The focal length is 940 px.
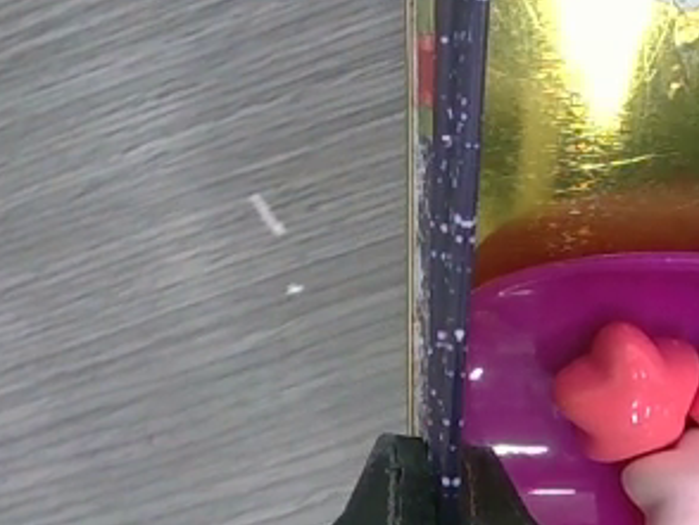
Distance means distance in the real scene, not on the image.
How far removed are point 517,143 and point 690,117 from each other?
0.119 feet

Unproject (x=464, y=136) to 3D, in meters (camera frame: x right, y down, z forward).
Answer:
(0.013, -0.013, 0.101)

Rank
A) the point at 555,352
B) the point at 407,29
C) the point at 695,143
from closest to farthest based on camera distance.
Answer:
the point at 555,352, the point at 695,143, the point at 407,29

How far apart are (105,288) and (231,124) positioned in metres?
0.048

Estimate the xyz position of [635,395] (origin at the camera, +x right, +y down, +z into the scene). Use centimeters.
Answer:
(4.9, 2.3, 15.4)

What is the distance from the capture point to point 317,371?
0.216m

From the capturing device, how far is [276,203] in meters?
0.218

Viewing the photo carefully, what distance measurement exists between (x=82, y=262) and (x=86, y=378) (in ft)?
0.089

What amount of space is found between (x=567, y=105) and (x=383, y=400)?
0.252 ft

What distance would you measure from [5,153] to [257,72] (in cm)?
6.2

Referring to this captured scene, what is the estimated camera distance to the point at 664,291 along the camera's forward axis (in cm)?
16.1

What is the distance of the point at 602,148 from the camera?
0.631 ft

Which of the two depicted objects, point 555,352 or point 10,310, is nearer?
point 555,352

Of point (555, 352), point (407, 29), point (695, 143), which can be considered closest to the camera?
point (555, 352)

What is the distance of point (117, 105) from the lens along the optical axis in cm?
22.4

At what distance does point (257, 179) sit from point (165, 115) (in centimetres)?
2.6

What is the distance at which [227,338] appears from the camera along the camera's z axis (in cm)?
22.0

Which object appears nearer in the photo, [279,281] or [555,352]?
[555,352]

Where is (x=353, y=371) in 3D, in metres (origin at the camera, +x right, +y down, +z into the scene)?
(0.001, 0.025, 0.215)

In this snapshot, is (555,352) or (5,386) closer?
(555,352)

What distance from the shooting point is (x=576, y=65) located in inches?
7.55

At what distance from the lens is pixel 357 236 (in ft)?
0.703

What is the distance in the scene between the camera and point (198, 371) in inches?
8.71
